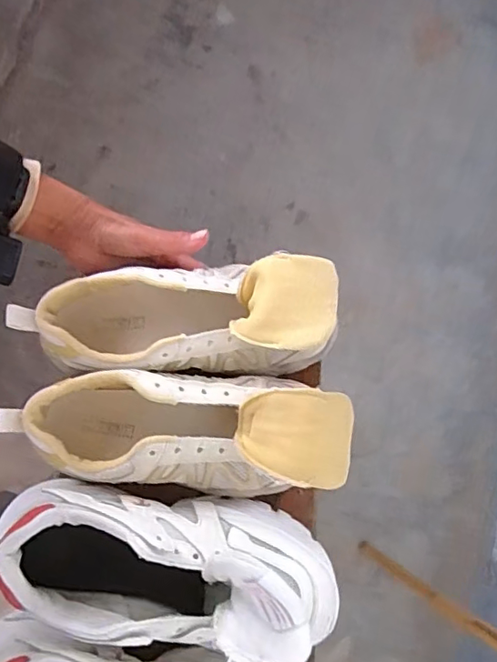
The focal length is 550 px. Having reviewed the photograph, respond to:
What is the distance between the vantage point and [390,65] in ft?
4.189

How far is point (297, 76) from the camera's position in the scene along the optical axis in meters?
1.250

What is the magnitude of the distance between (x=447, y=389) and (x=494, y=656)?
1.458 feet

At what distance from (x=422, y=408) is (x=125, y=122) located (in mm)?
844

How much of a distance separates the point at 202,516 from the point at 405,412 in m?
0.692

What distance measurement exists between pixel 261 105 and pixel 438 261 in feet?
1.695

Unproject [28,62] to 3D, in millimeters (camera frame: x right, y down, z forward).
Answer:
(-456, -555, 1203)

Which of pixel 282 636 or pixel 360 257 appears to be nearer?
pixel 282 636

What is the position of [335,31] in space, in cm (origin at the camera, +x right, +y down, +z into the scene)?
(19.5, -65.9, 125.8)

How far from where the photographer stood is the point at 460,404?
3.302 ft

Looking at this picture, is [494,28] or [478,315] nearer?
[478,315]

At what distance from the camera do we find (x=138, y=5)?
1287mm

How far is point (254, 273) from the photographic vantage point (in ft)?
1.340

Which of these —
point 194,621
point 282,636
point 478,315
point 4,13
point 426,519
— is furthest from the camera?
point 4,13

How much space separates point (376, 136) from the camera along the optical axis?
4.085 ft

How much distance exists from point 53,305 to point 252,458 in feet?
0.603

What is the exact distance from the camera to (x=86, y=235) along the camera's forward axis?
0.458m

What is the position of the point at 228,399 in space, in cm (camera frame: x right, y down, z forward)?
(-1.4, 5.1, 39.9)

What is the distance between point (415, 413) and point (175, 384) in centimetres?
72.4

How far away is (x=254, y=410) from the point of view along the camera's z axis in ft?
1.294

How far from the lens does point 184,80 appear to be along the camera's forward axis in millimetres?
1231

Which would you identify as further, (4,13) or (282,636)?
(4,13)

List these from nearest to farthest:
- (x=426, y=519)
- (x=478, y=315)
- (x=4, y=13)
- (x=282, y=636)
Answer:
(x=282, y=636), (x=426, y=519), (x=478, y=315), (x=4, y=13)
